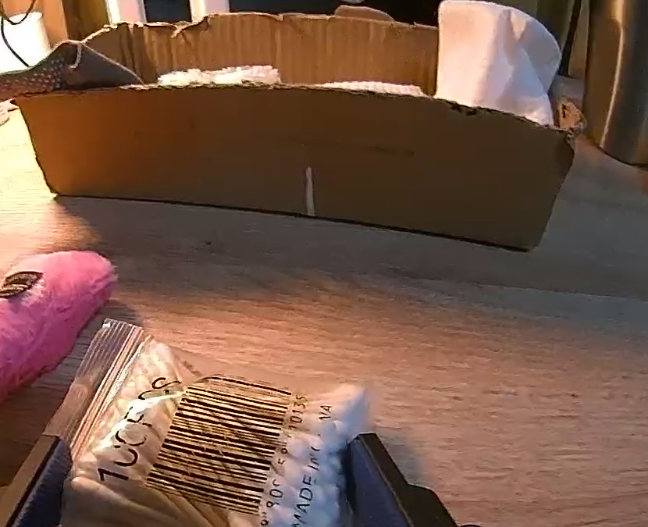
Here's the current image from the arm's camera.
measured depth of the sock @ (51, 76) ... 17.4cm
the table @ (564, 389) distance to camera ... 16.1cm
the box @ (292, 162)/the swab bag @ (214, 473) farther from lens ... the box
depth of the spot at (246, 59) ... 29.1cm
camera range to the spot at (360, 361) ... 16.6cm
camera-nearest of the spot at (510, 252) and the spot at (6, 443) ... the spot at (6, 443)
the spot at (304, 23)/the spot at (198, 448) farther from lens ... the spot at (304, 23)
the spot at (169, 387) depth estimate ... 12.0cm
